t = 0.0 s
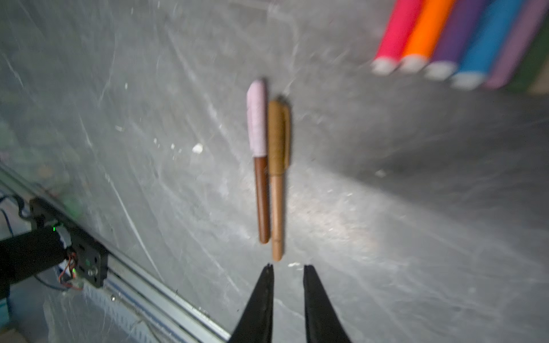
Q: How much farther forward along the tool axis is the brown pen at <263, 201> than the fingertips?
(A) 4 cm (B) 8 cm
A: B
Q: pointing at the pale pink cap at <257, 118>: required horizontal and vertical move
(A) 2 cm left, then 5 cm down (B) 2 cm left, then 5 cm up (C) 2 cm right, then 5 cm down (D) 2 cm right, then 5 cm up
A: B
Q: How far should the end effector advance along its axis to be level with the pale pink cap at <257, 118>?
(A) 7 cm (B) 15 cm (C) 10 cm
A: C
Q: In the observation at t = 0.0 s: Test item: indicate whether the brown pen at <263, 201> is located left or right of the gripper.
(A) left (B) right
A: A
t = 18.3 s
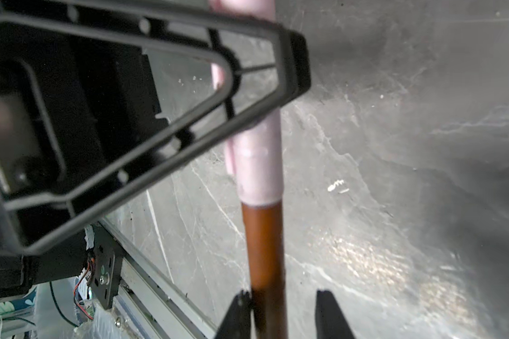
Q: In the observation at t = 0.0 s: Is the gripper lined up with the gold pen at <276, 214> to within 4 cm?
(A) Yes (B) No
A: A
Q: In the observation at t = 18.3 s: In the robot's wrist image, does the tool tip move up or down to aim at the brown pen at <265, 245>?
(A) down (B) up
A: B
